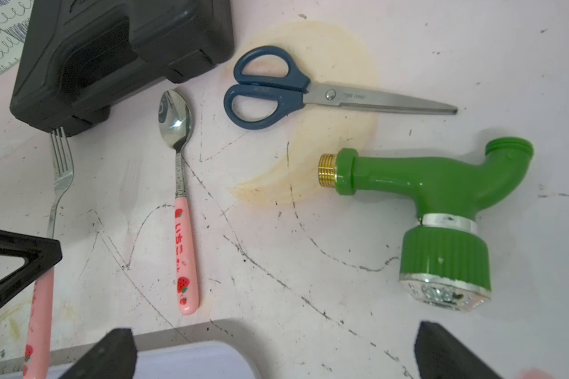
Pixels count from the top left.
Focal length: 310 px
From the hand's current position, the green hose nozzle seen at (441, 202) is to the right.
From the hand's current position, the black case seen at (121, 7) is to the left.
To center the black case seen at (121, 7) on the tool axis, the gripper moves 13.4 centimetres to the left and 8.5 centimetres up.
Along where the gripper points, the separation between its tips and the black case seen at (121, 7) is 23.6 centimetres.
